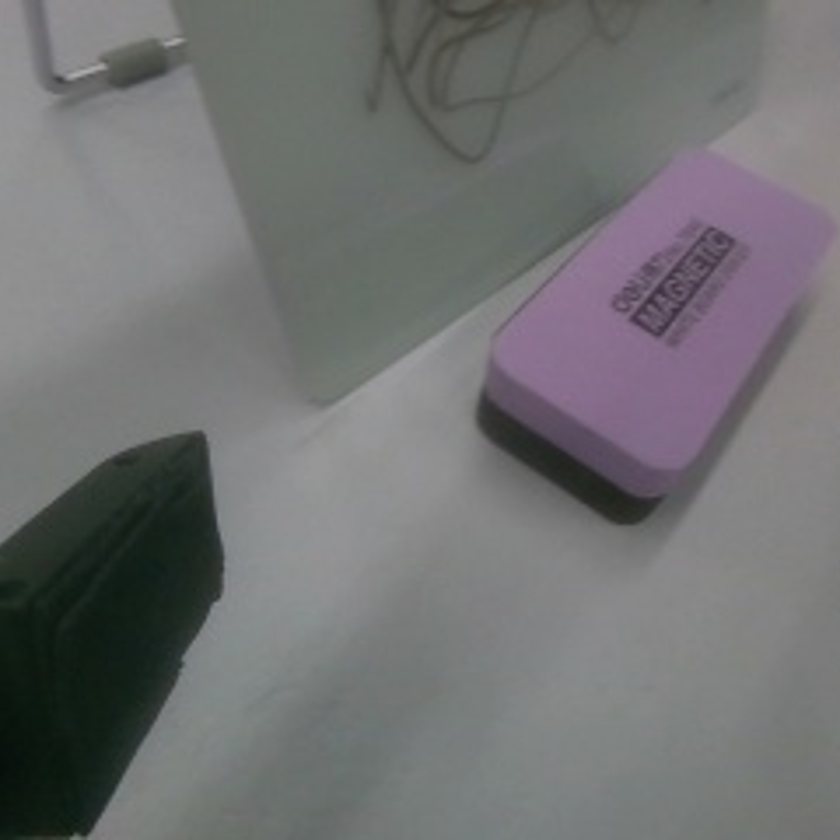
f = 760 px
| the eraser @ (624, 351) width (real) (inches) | 1.9 |
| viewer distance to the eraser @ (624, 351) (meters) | 0.171 |
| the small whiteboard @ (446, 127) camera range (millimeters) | 177 |
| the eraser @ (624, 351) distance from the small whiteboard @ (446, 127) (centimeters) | 6.7 |
